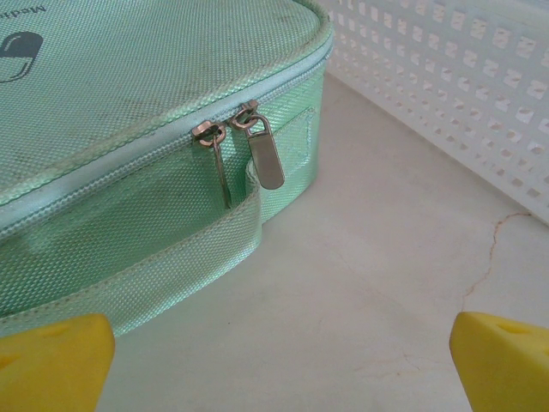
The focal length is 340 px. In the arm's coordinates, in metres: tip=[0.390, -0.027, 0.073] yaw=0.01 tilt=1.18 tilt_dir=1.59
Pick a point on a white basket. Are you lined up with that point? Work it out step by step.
White basket: at (458, 69)
Where the gripper would land if lowered vertically: (284, 387)
Gap right in the picture ≈ 0.089 m
Gap up in the picture ≈ 0.121 m
Picture right, in the arm's axes = (cos(yaw), sin(yaw)) = (cos(0.01), sin(0.01)) = (1.000, 0.010)
Picture up, in the arm's axes = (-sin(yaw), cos(yaw)) = (-0.010, 1.000)
Move = gap right × picture right + gap up × picture up = 0.089 × (1.000, 0.010) + 0.121 × (-0.010, 1.000) = (0.088, 0.122) m
Target = tip + move = (0.390, -0.027) + (0.088, 0.122) = (0.478, 0.095) m
Length of the move = √(0.088² + 0.122²) = 0.150 m
Lined up (within 0.02 m)? 0.150 ≥ 0.02, so no
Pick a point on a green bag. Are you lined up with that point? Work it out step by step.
Green bag: at (151, 112)
Where the gripper would land if lowered vertically: (284, 387)
Gap right in the picture ≈ -0.040 m
Gap up in the picture ≈ 0.060 m
Picture right, in the arm's axes = (cos(yaw), sin(yaw)) = (cos(0.01), sin(0.01)) = (1.000, 0.010)
Picture up, in the arm's axes = (-sin(yaw), cos(yaw)) = (-0.010, 1.000)
Move = gap right × picture right + gap up × picture up = -0.040 × (1.000, 0.010) + 0.060 × (-0.010, 1.000) = (-0.041, 0.060) m
Target = tip + move = (0.390, -0.027) + (-0.041, 0.060) = (0.349, 0.033) m
Length of the move = √((-0.041)² + 0.060²) = 0.073 m
Lined up (within 0.02 m)? 0.073 ≥ 0.02, so no
